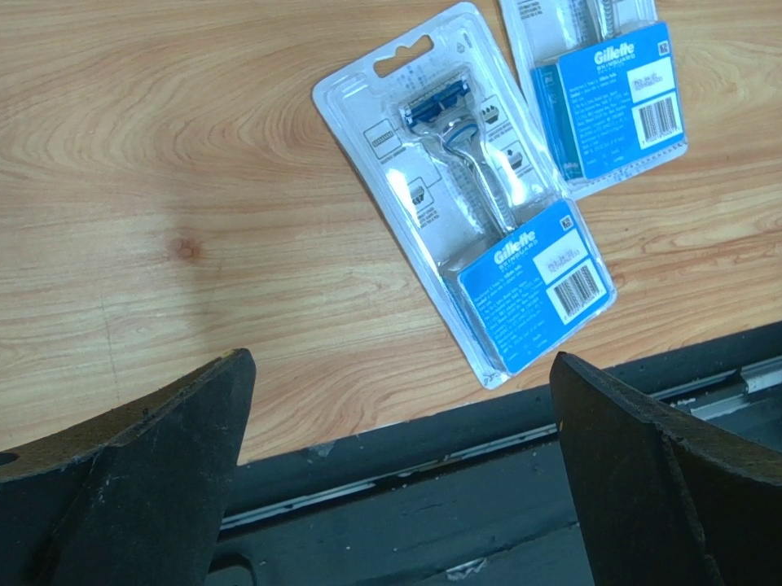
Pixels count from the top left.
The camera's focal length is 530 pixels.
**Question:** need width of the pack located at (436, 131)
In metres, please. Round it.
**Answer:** 0.10 m, roughly.

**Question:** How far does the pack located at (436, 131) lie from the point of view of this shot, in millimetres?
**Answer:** That's 271 mm.

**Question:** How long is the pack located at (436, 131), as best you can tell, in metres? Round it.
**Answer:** Maybe 0.19 m.

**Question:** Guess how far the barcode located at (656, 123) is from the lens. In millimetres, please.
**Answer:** 310 mm from the camera.

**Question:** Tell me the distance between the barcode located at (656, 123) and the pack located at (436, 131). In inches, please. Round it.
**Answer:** They're about 5 in apart.

